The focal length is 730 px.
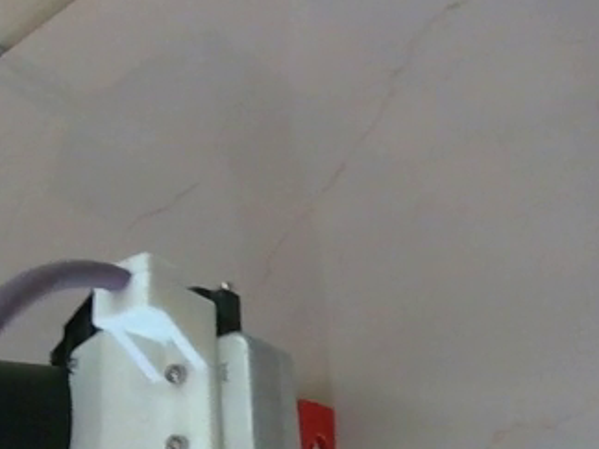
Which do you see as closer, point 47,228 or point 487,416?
point 487,416

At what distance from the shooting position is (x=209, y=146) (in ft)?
1.537

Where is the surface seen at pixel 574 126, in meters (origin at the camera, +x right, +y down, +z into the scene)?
(0.107, -0.038, 0.279)

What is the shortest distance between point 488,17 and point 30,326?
0.396 m

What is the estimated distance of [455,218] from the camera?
0.991 ft

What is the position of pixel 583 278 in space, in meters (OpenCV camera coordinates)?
(0.101, 0.019, 0.250)

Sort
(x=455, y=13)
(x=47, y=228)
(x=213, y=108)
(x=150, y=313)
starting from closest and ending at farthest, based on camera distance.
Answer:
(x=150, y=313)
(x=455, y=13)
(x=213, y=108)
(x=47, y=228)

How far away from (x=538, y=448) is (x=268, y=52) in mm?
306

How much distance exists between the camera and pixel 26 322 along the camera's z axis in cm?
55.8

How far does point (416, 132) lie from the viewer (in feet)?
1.116

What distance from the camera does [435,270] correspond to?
29.9 centimetres

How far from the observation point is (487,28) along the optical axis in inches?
13.17

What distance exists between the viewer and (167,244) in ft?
1.505

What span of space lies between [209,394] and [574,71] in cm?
19.7

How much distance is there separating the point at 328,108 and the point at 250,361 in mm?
224

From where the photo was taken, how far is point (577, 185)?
0.875 ft

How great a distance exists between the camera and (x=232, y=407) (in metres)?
0.193

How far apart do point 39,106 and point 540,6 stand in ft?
1.760

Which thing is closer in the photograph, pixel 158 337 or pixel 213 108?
pixel 158 337

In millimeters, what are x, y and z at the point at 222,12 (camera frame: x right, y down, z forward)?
(-53, -148, 529)

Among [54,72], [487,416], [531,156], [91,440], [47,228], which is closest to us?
[91,440]

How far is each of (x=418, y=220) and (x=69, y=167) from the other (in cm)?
38.5

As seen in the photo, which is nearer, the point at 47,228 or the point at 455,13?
the point at 455,13
